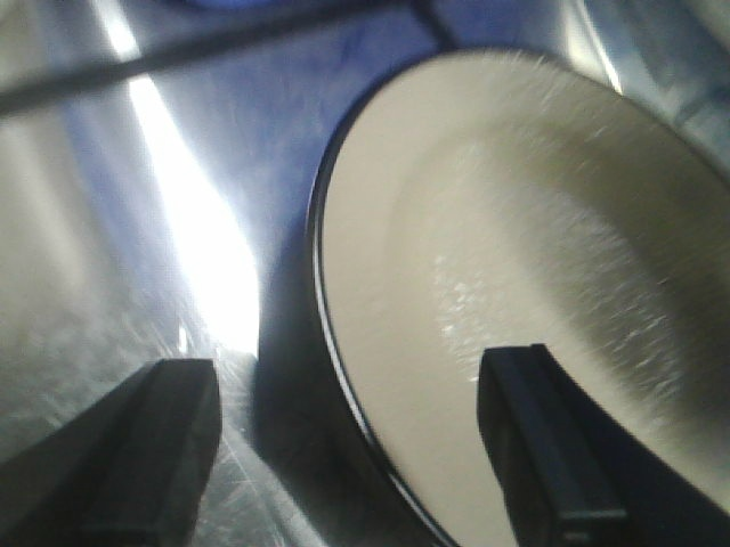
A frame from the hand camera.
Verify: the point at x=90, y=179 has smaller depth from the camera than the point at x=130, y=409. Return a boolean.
False
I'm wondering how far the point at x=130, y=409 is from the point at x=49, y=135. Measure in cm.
15.7 cm
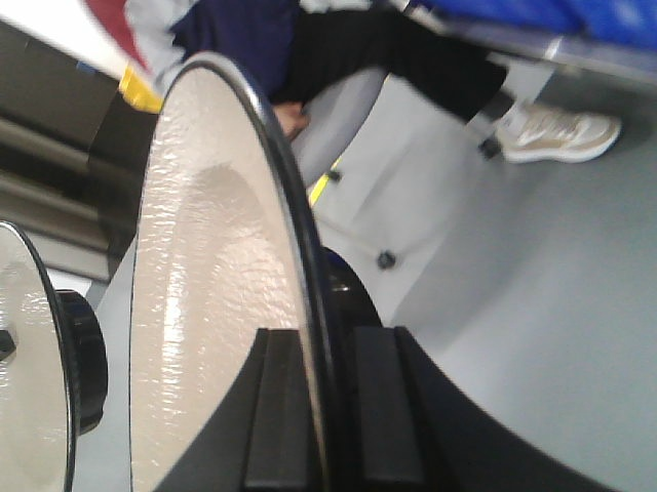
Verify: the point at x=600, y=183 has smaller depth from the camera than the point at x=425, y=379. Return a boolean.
False
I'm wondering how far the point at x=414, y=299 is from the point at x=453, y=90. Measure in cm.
57.2 cm
